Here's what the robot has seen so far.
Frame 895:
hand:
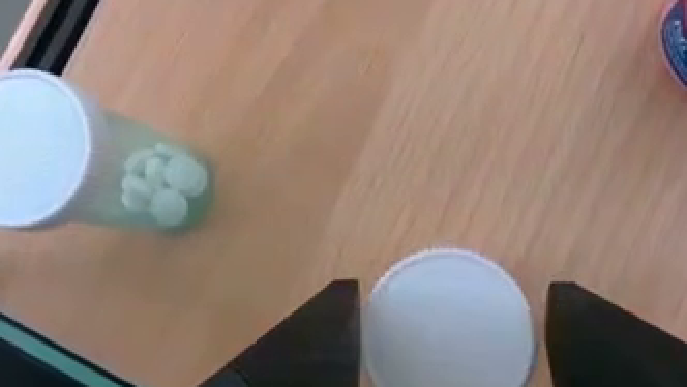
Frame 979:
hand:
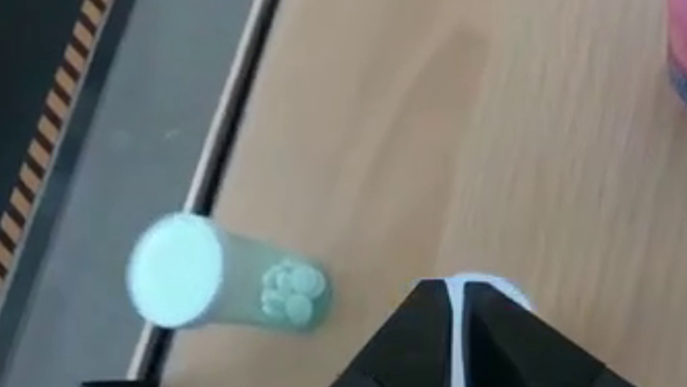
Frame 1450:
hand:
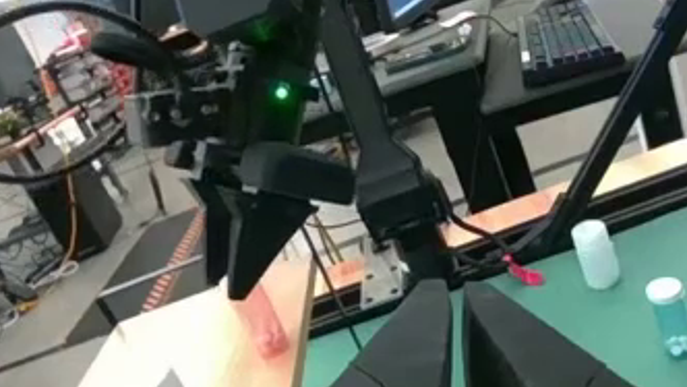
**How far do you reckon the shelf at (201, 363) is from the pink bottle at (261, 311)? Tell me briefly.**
The distance from the shelf at (201, 363) to the pink bottle at (261, 311) is 74 millimetres.

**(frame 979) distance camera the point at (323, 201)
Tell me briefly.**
Along the camera's viewing axis, the point at (323, 201) is 220 millimetres out.

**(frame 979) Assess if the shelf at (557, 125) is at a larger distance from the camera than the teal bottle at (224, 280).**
Yes.

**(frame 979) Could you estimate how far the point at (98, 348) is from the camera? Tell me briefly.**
Seen from the camera, the point at (98, 348) lies at a depth of 1510 millimetres.

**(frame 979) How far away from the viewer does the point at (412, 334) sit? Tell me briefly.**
The point at (412, 334) sits 83 millimetres from the camera.

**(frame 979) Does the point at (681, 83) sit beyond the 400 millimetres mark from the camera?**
No.

